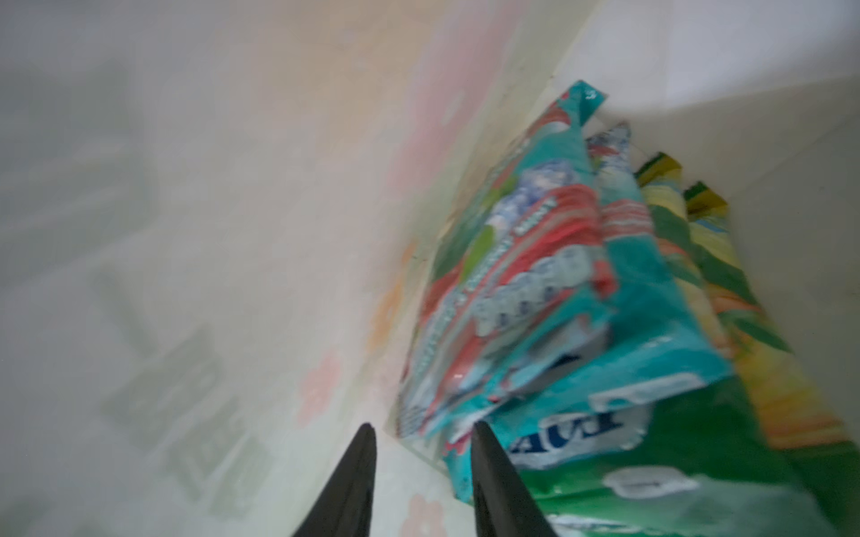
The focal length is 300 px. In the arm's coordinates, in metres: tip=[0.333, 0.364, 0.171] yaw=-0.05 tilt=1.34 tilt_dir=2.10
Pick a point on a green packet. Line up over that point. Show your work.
Green packet: at (652, 487)
Spot straight below the gripper: (525, 439)
Offset right in the picture ≈ 0.034 m
Offset up in the picture ≈ -0.010 m
Picture right, in the arm's axes = (cos(yaw), sin(yaw)) = (cos(-0.05), sin(-0.05)) = (0.999, -0.050)
Picture up, in the arm's axes = (-sin(yaw), cos(yaw)) = (0.050, 0.999)
Move = offset right * picture right + offset up * picture up = 0.034 * (0.999, -0.050) + (-0.010) * (0.050, 0.999) = (0.033, -0.012) m
Target = tip + move = (0.333, 0.364) + (0.033, -0.012) = (0.366, 0.352) m
Length of the move = sqrt(0.033^2 + (-0.012)^2) = 0.035 m
Lined up before the move (within 0.02 m)? 0.035 >= 0.02, so no
